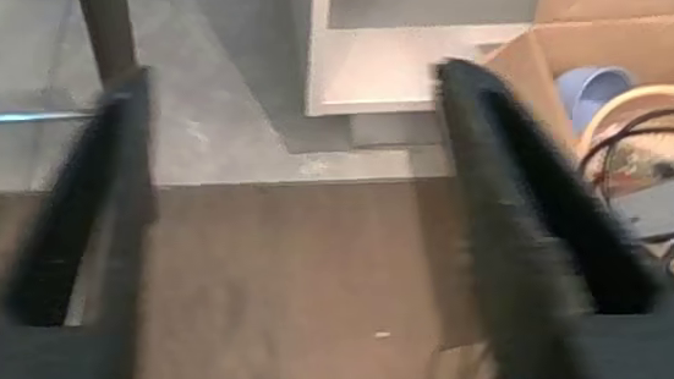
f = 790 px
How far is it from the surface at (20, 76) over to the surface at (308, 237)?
502 mm.

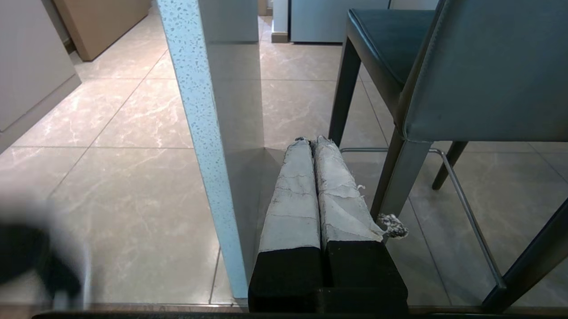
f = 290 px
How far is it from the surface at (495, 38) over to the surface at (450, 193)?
850 mm.

